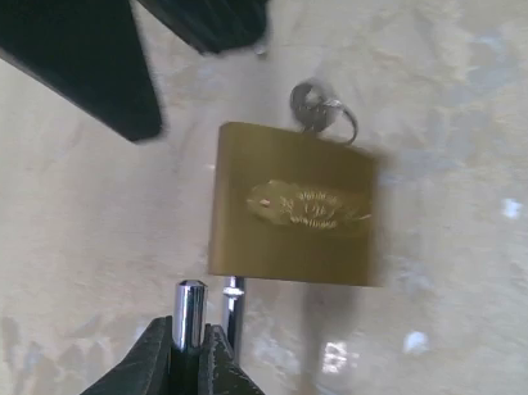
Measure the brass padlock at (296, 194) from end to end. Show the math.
Real size ≈ 5.0 cm
Edge pixels: (290, 279), (302, 132)
Size in pixels = √((302 − 290)² + (279 − 132)²) = 147 px
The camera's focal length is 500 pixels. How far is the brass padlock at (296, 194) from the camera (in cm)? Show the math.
Distance from the camera = focal length × real size / size in pixels = 500 × 5.0 / 147 = 17.0 cm
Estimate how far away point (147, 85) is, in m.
0.18
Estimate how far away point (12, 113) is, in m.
0.35
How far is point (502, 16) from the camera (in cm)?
23.7
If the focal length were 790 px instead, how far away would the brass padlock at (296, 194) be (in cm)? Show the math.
Distance from the camera = focal length × real size / size in pixels = 790 × 5.0 / 147 = 26.9 cm
